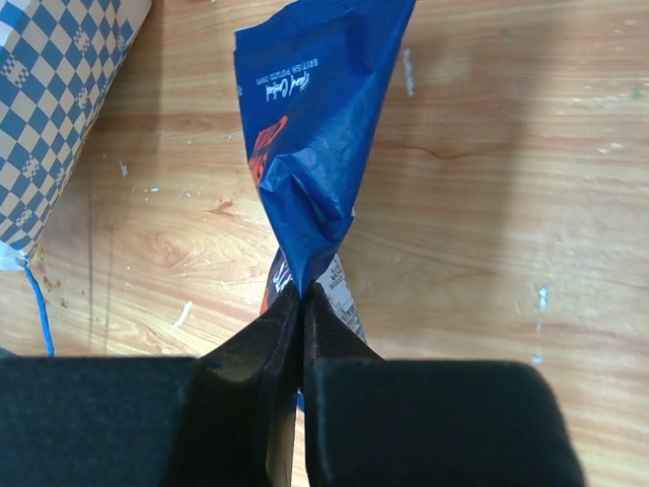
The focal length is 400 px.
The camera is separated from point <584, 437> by 19.9 cm.
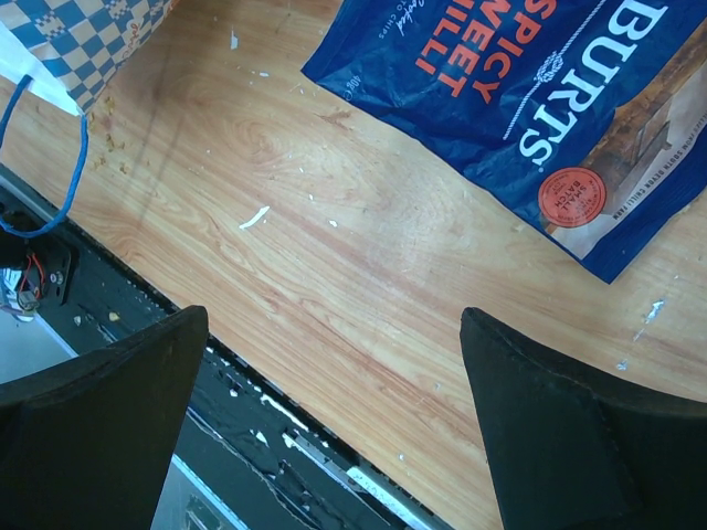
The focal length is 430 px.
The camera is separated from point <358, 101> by 23.3 cm.
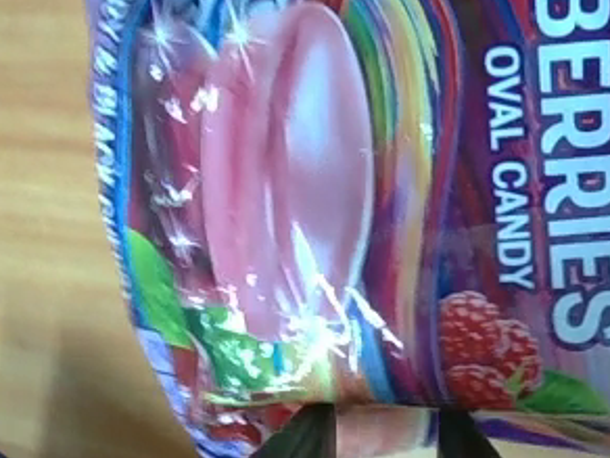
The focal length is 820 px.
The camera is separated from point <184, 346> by 14.0 cm.
